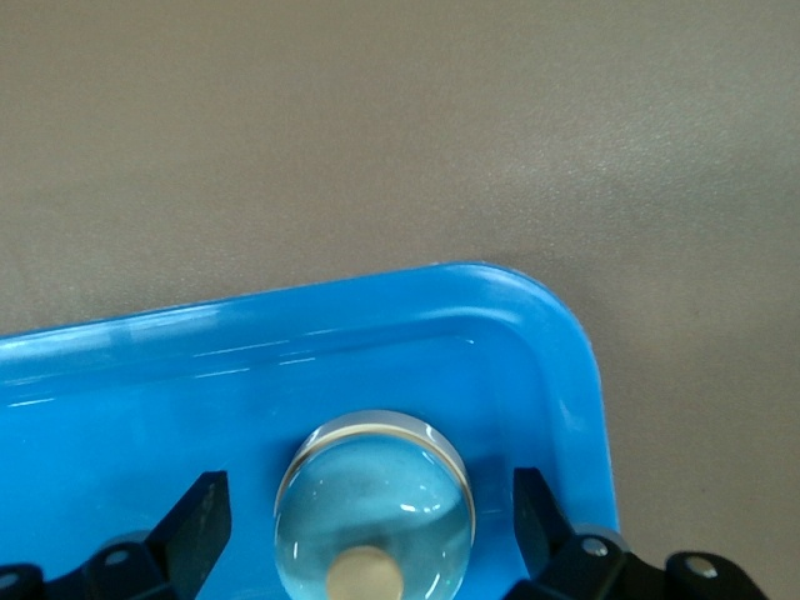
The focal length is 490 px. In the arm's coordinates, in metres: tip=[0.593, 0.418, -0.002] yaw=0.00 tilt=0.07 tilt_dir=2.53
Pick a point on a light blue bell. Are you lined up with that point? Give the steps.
Light blue bell: at (375, 508)
Where the gripper would land: (370, 477)
Offset right in the picture ≈ 0.005 m
Offset up in the picture ≈ 0.007 m, after correcting for the viewing angle (in raw pixels, the point is below the landing spot)
Picture right, in the arm's axes = (cos(yaw), sin(yaw)) = (cos(0.00), sin(0.00)) = (1.000, 0.000)
Picture up, in the arm's axes = (-sin(yaw), cos(yaw)) = (0.000, 1.000)
Move = offset right * picture right + offset up * picture up = 0.005 * (1.000, 0.000) + 0.007 * (0.000, 1.000) = (0.005, 0.007) m
Goal = tip + move = (0.593, 0.418) + (0.005, 0.007) = (0.598, 0.425) m
Length of the move = sqrt(0.005^2 + 0.007^2) = 0.009 m
Lined up (within 0.02 m)? 0.009 < 0.02, so yes
